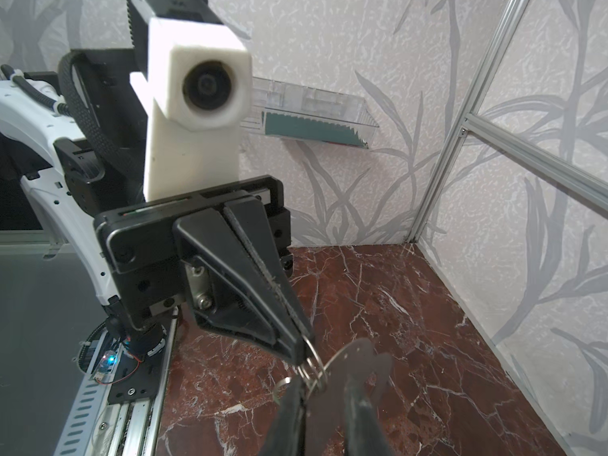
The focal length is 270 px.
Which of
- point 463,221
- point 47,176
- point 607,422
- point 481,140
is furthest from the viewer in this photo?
point 463,221

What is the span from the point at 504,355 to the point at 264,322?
76.4 cm

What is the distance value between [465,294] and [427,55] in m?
0.600

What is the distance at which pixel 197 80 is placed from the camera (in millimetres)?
107

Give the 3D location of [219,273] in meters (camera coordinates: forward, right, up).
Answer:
(0.126, -0.038, -0.019)

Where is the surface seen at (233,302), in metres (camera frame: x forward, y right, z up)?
(0.154, -0.039, -0.039)

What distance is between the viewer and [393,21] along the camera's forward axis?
0.586 metres

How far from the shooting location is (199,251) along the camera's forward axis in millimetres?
128

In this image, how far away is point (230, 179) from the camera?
0.553ft

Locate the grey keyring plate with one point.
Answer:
(366, 364)

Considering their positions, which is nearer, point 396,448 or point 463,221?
point 396,448

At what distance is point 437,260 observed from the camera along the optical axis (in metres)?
0.854

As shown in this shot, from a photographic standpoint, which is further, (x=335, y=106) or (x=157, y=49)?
(x=335, y=106)

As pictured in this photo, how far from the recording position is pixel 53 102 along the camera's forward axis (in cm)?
31.8

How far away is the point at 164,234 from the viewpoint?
0.439 feet

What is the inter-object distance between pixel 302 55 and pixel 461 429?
30.45 inches

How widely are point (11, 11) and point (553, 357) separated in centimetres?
117.2

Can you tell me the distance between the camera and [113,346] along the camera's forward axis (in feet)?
1.740
